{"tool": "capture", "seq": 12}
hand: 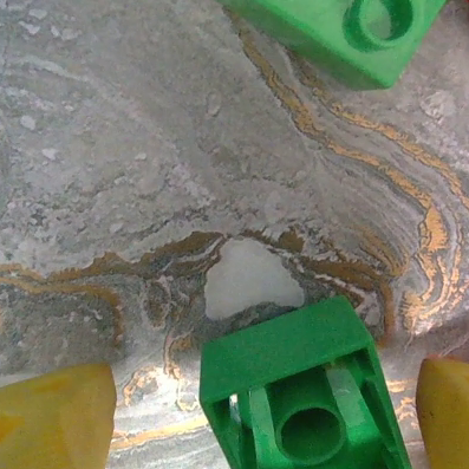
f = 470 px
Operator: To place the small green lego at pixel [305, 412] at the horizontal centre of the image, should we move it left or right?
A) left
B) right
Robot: A) left
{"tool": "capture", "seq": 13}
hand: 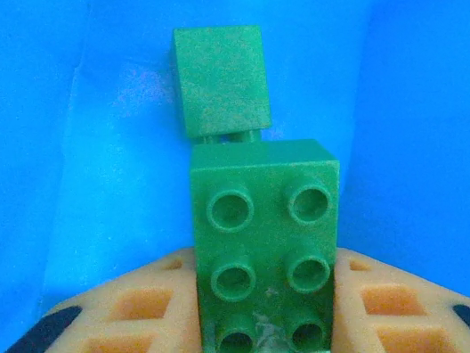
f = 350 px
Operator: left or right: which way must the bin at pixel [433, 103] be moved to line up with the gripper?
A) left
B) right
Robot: A) left
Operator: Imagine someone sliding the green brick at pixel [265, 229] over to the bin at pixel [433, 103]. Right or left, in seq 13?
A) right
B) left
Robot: A) right
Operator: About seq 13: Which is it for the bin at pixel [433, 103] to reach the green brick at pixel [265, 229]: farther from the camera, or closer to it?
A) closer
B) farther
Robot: A) closer
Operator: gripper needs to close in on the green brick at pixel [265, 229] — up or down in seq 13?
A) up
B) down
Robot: A) up
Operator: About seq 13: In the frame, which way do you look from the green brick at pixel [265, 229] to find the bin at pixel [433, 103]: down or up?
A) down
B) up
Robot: B) up
